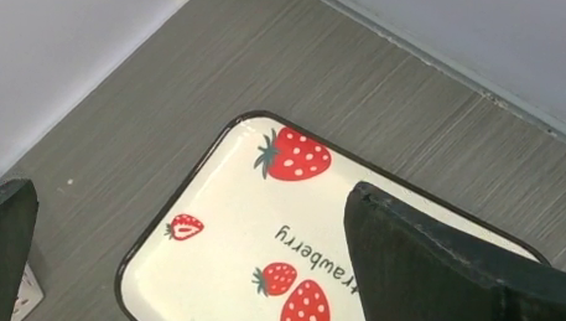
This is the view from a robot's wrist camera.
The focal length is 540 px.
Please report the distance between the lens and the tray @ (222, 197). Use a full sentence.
The camera depth at the tray @ (222, 197) is 23.0 in.

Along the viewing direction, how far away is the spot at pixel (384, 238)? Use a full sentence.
The spot at pixel (384, 238) has a depth from the camera of 4.9 in.

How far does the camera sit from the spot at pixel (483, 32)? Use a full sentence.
The camera depth at the spot at pixel (483, 32) is 20.8 in.

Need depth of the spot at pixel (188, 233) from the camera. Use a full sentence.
The spot at pixel (188, 233) sits 22.7 in from the camera.

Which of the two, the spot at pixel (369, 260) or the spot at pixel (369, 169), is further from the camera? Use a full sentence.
Comparing how far the spot at pixel (369, 260) and the spot at pixel (369, 169) are from the camera, the farther is the spot at pixel (369, 169).

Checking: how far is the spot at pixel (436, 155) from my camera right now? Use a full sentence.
The distance from the camera to the spot at pixel (436, 155) is 21.2 in.

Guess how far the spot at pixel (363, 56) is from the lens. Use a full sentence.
In this image, the depth of the spot at pixel (363, 56) is roughly 24.2 in.

